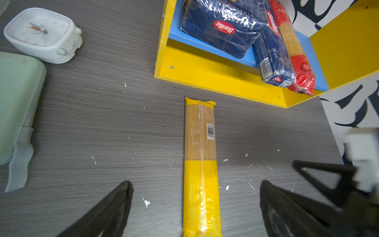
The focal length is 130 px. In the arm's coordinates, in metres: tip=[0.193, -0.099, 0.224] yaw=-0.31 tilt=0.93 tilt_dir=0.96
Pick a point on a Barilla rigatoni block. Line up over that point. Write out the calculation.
Barilla rigatoni block: at (221, 26)
Going straight down, the gripper lands at: (154, 179)
Gap right in the picture ≈ 0.059 m
Gap up in the picture ≈ 0.215 m
Picture right, in the arm's axes = (cos(yaw), sin(yaw)) = (cos(-0.31), sin(-0.31)) = (0.952, -0.305)
Picture up, in the arm's axes = (-sin(yaw), cos(yaw)) = (0.305, 0.952)
Move = gap right * picture right + gap up * picture up = 0.059 * (0.952, -0.305) + 0.215 * (0.305, 0.952) = (0.122, 0.187) m
New position = tip + move = (0.193, -0.099) + (0.122, 0.187) = (0.315, 0.088) m
Length of the move = sqrt(0.122^2 + 0.187^2) = 0.223 m
Already lined up (within 0.02 m)? 0.223 >= 0.02, so no
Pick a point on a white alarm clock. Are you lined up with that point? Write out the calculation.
White alarm clock: at (43, 34)
Going straight down, the gripper lands at: (154, 179)
Gap right in the picture ≈ -0.236 m
Gap up in the picture ≈ 0.237 m
Picture right, in the arm's axes = (cos(yaw), sin(yaw)) = (cos(-0.31), sin(-0.31)) = (0.952, -0.305)
Picture up, in the arm's axes = (-sin(yaw), cos(yaw)) = (0.305, 0.952)
Move = gap right * picture right + gap up * picture up = -0.236 * (0.952, -0.305) + 0.237 * (0.305, 0.952) = (-0.152, 0.298) m
New position = tip + move = (0.193, -0.099) + (-0.152, 0.298) = (0.041, 0.199) m
Length of the move = sqrt((-0.152)^2 + 0.298^2) = 0.335 m
Lined up (within 0.02 m)? 0.335 >= 0.02, so no
